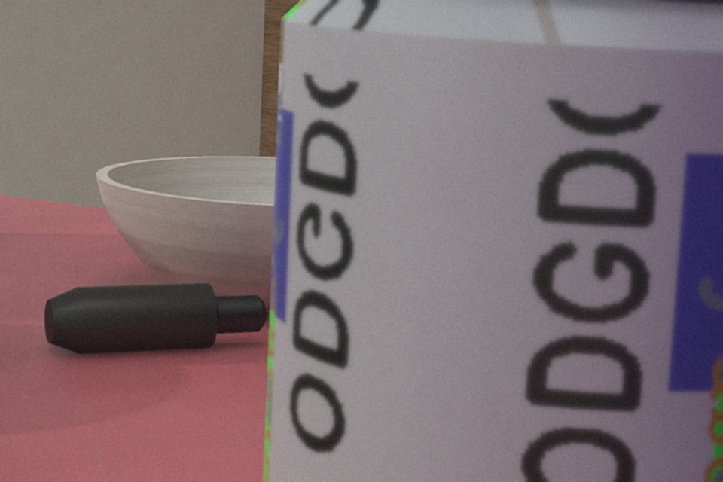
1. How far back from the lens is the spot at (x=413, y=441) (cm)? Round it. Digits only.
20
2. Figure out whether the plug at (x=147, y=317) or the spot at (x=73, y=474) is nearer the camera.
spot at (x=73, y=474)
3. Roughly how far is the spot at (x=257, y=418) from the plug at (x=147, y=317) in the actual scene (cm)? Round it. Digits only.
6
4. Could you tell me how far apart the spot at (x=73, y=474) and the spot at (x=450, y=443) really are (cm)? Round it. Digits only.
13
5. Say the depth of the spot at (x=336, y=319). Give it in cm. Round it. Digits only.
21
6. Estimate how far the spot at (x=336, y=319) lies from the spot at (x=519, y=456) in the physical scene. Give it in cm. Round it. Digits only.
3
7. Could you work out the distance between the spot at (x=413, y=441) and the spot at (x=688, y=321) (cm)? Round it. Digits only.
4
8. Would you say the spot at (x=519, y=456) sits under 10 centimetres away from the camera? Yes or no?
no
